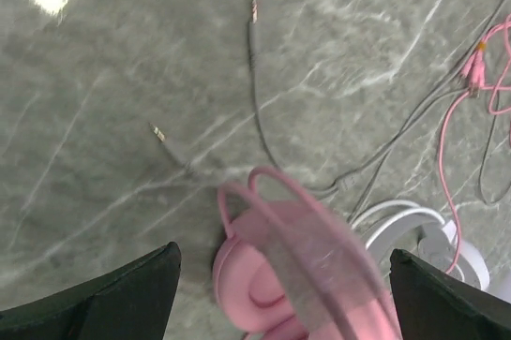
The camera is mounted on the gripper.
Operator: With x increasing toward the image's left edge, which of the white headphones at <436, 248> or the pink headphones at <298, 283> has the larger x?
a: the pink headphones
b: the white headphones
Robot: a
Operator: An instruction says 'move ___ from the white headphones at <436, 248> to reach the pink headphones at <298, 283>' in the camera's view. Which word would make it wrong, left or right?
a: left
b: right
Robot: b
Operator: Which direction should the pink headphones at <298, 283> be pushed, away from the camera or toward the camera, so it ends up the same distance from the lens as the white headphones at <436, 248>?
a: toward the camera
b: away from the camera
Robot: b
